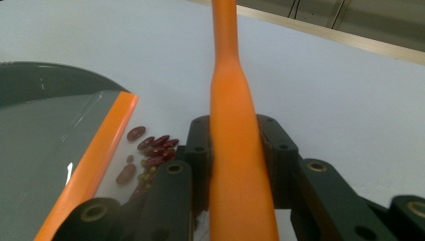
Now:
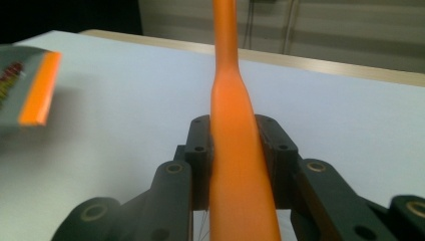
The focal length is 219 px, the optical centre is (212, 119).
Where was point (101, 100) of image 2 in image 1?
[162, 63]
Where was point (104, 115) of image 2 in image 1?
[168, 81]
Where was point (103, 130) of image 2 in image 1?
[169, 97]
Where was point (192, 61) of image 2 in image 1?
[258, 30]
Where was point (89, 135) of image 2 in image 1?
[154, 101]
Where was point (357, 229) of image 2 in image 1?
on the gripper
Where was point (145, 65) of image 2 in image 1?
[206, 28]
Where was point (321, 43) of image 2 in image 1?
[375, 27]
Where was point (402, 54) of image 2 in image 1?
out of view
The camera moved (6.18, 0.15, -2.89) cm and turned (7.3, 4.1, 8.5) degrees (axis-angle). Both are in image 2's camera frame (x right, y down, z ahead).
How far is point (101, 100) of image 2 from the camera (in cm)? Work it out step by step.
In image 1: (162, 63)
Lens distortion: small
Corrected for the turn = (162, 63) rotated by (-7.3, -4.1, -8.5) degrees = (141, 100)
Shift in x = 141 - 101 = 40 px
Pixels from centre = 141 - 212 = -71 px
Depth = (focal length · move right - pixels from centre · move ahead) / shift = (219 · 6.18 - (-71) · (-2.89)) / 40 = (1353.42 - 205.19) / 40 = 1148.23 / 40 = 28.7 cm
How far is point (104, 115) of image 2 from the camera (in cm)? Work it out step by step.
In image 1: (168, 81)
Lens distortion: small
Corrected for the turn = (168, 81) rotated by (-7.3, -4.1, -8.5) degrees = (149, 117)
Shift in x = 149 - 104 = 45 px
Pixels from centre = 149 - 212 = -63 px
Depth = (focal length · move right - pixels from centre · move ahead) / shift = (219 · 6.18 - (-63) · (-2.89)) / 45 = (1353.42 - 182.07) / 45 = 1171.35 / 45 = 26.0 cm
